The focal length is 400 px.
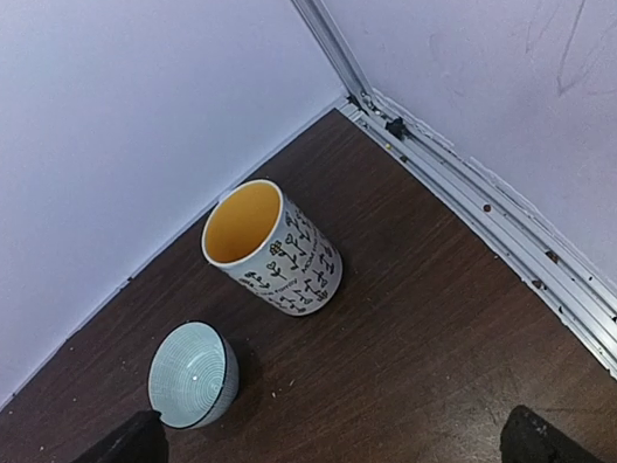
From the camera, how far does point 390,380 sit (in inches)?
12.57

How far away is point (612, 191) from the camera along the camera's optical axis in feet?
0.706

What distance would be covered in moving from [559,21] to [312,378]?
34.6 centimetres

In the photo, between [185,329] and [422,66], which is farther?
[185,329]

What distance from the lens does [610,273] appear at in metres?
0.266

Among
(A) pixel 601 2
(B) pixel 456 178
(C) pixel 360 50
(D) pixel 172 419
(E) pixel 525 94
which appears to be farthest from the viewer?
(C) pixel 360 50

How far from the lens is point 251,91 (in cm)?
53.7

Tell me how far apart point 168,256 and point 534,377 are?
514 mm

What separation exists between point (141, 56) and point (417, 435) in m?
0.521

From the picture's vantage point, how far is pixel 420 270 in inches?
14.22

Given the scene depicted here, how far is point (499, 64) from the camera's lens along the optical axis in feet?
0.815

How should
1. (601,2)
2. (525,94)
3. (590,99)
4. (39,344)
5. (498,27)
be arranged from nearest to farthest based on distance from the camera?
(601,2)
(590,99)
(498,27)
(525,94)
(39,344)

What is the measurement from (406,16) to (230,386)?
1.233 ft

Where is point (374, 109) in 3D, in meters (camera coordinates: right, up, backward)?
(0.097, 0.181, -0.565)

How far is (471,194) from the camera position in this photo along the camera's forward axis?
1.339 ft

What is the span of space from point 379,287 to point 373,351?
6.4 centimetres

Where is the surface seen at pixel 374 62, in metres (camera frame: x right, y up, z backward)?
(0.084, 0.219, -0.479)

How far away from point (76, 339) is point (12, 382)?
11.41 inches

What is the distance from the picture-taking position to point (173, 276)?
21.82 inches

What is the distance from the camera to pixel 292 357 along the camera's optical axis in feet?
1.255

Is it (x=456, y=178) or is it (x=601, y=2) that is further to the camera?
(x=456, y=178)

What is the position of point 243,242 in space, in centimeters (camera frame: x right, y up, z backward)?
(-6.2, -1.1, -37.8)

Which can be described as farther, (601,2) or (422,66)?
(422,66)
